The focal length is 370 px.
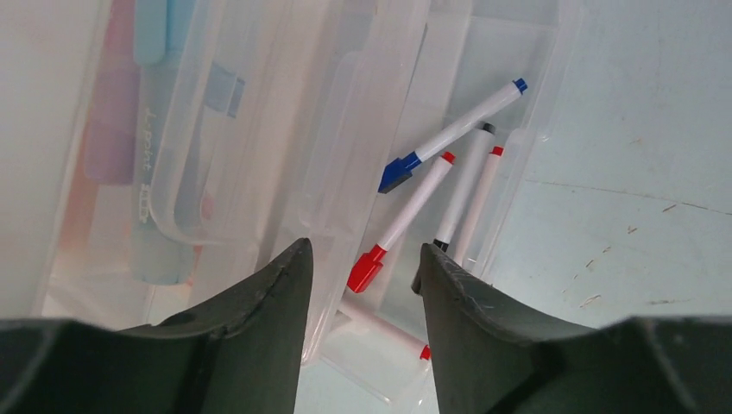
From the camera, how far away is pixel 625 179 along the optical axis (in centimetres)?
19.3

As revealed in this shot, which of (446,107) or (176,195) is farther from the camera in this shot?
(446,107)

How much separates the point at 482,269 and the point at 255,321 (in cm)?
17.6

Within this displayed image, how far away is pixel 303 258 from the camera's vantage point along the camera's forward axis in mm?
129

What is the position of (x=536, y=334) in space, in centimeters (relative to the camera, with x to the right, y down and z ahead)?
(2.8, 2.1, 6.2)

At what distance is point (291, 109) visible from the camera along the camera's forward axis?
0.119 meters

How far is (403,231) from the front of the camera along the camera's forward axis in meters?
0.236

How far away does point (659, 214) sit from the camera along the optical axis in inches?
7.32

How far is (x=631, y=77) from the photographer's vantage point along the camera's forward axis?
19.3cm

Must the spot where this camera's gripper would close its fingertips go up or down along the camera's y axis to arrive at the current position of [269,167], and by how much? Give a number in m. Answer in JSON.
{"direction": "up", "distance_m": 0.031}

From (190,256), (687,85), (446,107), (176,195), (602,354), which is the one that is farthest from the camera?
(446,107)

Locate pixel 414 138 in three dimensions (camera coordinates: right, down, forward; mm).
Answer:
(31, -46, 245)

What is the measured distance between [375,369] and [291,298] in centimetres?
17.5

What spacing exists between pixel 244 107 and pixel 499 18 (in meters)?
0.183

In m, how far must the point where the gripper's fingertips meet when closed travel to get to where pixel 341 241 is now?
0.031

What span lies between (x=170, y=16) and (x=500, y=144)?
0.178m

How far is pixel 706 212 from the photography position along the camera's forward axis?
17.8cm

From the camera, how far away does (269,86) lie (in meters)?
0.117

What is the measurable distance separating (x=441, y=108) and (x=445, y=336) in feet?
0.579

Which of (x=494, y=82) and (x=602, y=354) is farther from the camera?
(x=494, y=82)

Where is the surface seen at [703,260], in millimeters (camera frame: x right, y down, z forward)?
(162, 25, 177)

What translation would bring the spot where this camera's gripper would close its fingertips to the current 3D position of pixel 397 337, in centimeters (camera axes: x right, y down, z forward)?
(2.0, 6.3, 8.2)

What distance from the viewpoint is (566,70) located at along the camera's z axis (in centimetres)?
20.7

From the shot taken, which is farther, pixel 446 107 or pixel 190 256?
pixel 446 107

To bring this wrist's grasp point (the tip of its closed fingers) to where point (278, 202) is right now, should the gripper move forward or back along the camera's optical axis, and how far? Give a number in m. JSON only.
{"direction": "back", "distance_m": 0.025}

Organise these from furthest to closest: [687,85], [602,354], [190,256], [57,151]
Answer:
[687,85]
[190,256]
[57,151]
[602,354]
